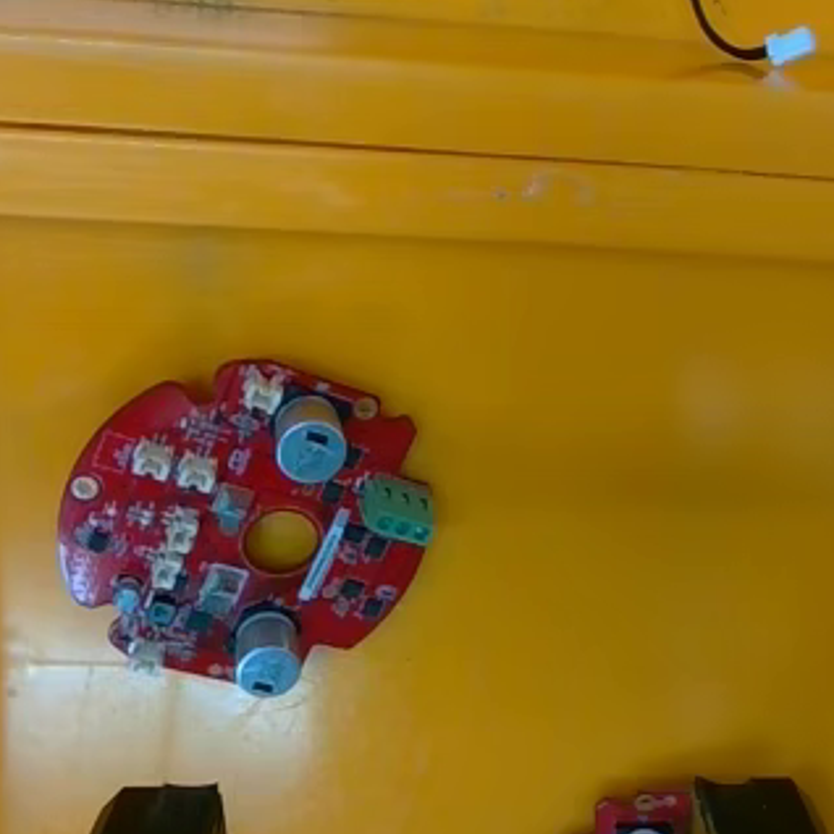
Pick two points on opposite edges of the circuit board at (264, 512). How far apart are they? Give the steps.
Physical size: about 8.6 cm
Edges: (61, 567), (398, 477)
Size in the image = sqrt((398 - 61)^2 + (567 - 477)^2) = 349 px
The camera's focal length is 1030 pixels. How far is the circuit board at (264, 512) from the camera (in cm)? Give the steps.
Distance = focal length * physical size / size in the image = 1030 * 8.6 / 349 = 25.4 cm
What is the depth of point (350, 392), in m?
0.254
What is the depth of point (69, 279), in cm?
24.5
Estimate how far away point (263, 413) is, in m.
0.245
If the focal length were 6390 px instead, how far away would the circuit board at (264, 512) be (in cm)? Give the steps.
Distance = focal length * physical size / size in the image = 6390 * 8.6 / 349 = 157.5 cm
